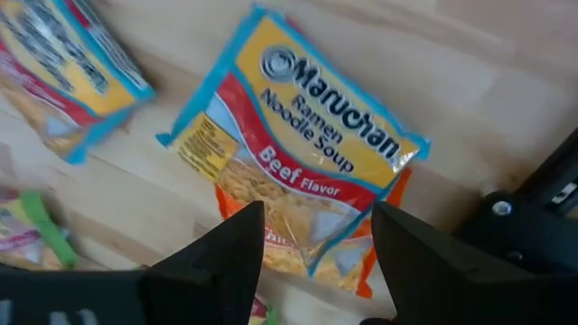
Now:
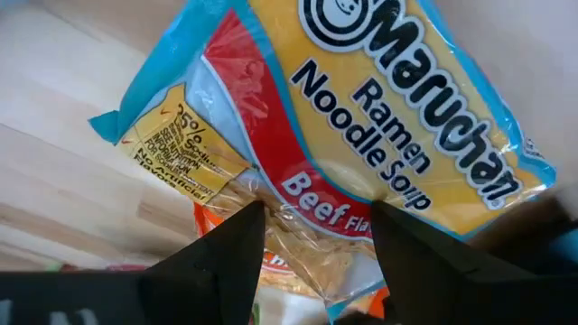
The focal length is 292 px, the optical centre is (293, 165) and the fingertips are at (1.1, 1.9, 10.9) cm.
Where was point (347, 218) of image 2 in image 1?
[301, 179]
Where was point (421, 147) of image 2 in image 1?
[334, 127]
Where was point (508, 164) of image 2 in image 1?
[389, 133]
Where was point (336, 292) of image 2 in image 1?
[307, 242]
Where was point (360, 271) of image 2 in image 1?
[321, 220]
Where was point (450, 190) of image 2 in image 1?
[360, 153]
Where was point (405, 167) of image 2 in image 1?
[329, 140]
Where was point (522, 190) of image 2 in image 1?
[403, 149]
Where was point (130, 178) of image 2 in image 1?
[189, 203]
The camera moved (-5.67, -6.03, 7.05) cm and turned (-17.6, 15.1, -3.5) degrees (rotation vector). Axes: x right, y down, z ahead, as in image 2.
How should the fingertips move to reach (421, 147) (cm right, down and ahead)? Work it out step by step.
Match in image 1: (334, 127)
Lens distortion: small
Without the rotation = (334, 127) rotated by (17.6, -15.1, 3.5) degrees = (262, 29)
Shift in x = 262 − 421 = -159 px
Pixels from centre = 262 − 293 = -31 px
Depth = (focal length × move right − pixels from centre × move ahead) / shift = (292 × (-5.67) − (-31) × 7.05) / (-159) = (-1655.64 − (-218.55)) / (-159) = -1437.09 / (-159) = 9.0 cm
Right of the camera = (x − centre x) × depth / focal length = (421 − 293) × 9.0 / 292 = 3.9 cm
Down from the camera = (y − centre y) × depth / focal length = (147 − 165) × 9.0 / 292 = -0.6 cm
Offset = (right, down, depth) − fingertips = (3.9, -0.6, 9.0) − (1.1, 1.9, 10.9) = (2.8, -2.5, -1.9) cm
If I closed now, would that point be between the fingertips? no
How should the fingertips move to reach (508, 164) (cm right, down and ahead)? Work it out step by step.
Match in image 1: (389, 133)
Lens distortion: small
Without the rotation = (389, 133) rotated by (17.6, -15.1, 3.5) degrees = (317, 44)
Shift in x = 317 − 508 = -191 px
Pixels from centre = 317 − 293 = 24 px
Depth = (focal length × move right − pixels from centre × move ahead) / shift = (292 × (-5.67) − 24 × 7.05) / (-191) = (-1655.64 − 169.2) / (-191) = -1824.84 / (-191) = 9.6 cm
Right of the camera ≈ 7.2 cm
Down from the camera ≈ 0.0 cm
Offset = (right, down, depth) − fingertips = (7.2, 0.0, 9.6) − (1.1, 1.9, 10.9) = (6.1, -1.9, -1.3) cm
If I closed now, would that point be between the fingertips? no
